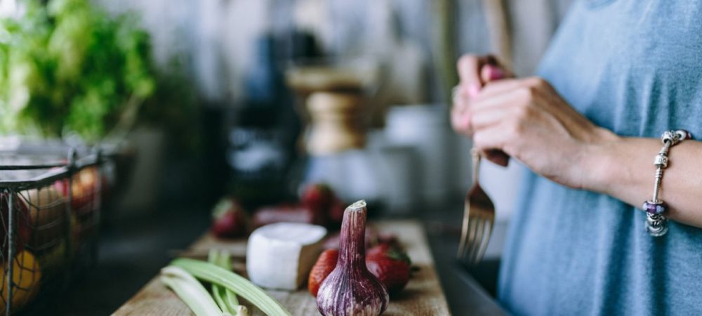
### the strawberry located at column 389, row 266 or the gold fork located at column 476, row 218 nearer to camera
The strawberry

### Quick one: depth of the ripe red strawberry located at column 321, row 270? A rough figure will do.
~56 cm

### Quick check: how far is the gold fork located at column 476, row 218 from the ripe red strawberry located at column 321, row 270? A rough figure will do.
~18 cm

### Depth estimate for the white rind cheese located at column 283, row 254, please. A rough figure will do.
~58 cm

